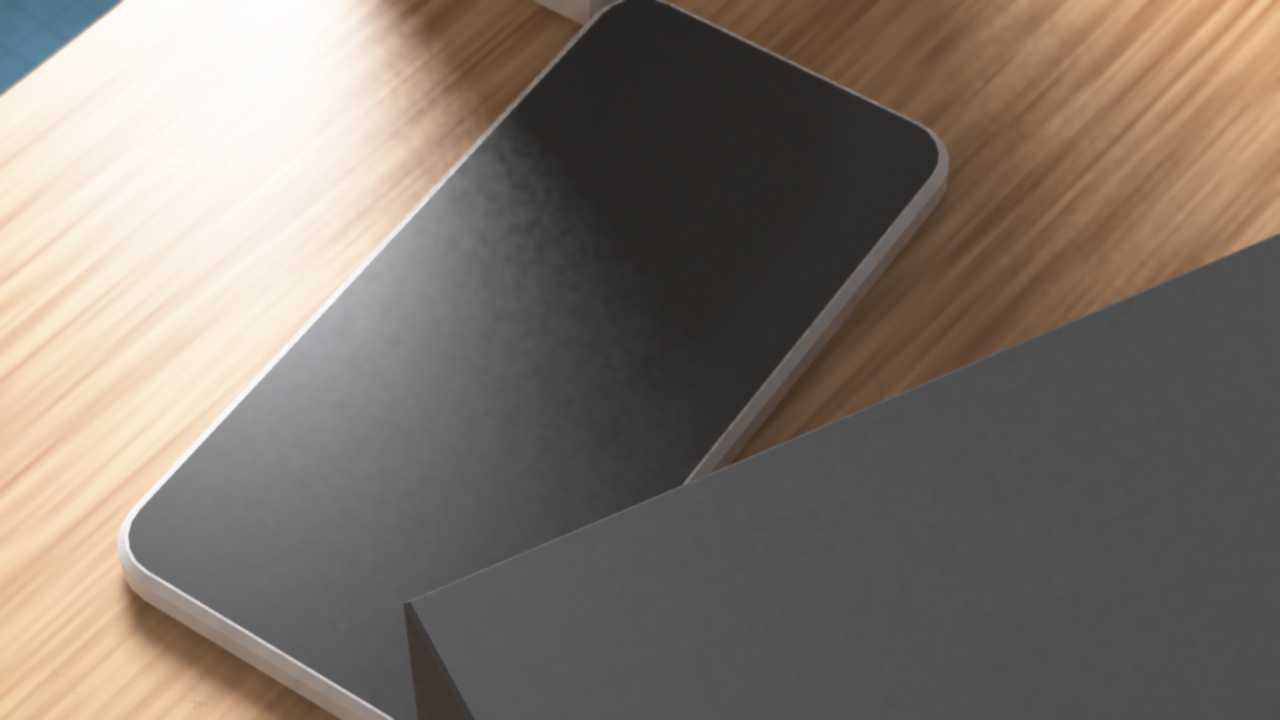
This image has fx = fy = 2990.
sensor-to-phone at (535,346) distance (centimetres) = 52.1
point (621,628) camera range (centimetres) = 41.0
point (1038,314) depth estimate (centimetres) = 53.6
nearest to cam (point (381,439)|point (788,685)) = point (788,685)
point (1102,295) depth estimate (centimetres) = 53.8
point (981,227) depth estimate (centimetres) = 54.8
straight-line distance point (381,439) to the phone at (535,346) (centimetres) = 3.3
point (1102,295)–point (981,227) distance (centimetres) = 2.6
